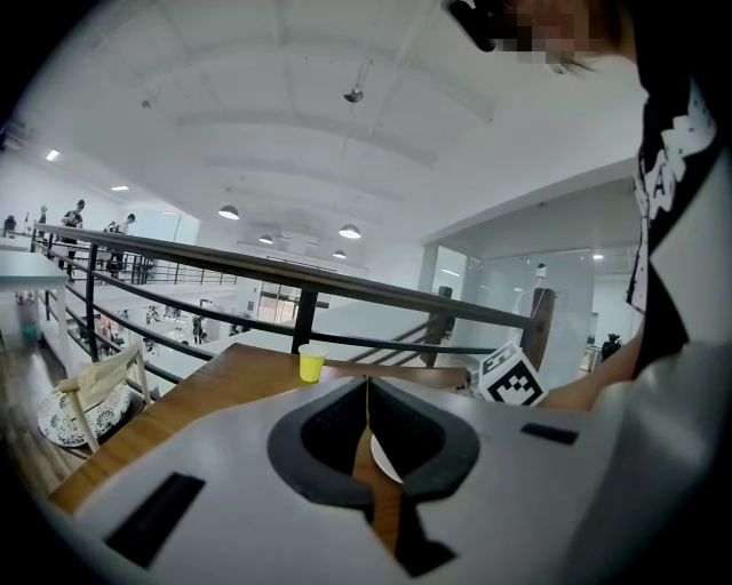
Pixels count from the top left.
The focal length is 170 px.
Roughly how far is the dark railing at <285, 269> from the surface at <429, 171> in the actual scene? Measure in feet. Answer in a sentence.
I get 11.8ft.
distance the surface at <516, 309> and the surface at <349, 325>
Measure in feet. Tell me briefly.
Estimated: 10.3ft.
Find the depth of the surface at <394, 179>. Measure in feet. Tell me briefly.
About 10.8ft from the camera.
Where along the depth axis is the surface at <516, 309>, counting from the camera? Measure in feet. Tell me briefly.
Close to 8.8ft.
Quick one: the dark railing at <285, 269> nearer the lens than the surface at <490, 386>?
Nope.
